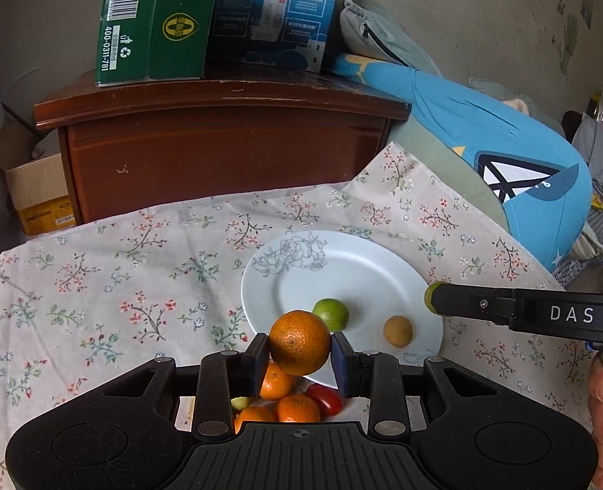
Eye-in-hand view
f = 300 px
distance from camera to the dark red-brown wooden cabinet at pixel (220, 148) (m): 0.336
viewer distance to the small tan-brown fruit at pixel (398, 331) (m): 0.244
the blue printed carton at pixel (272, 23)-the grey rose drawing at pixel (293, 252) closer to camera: grey rose drawing
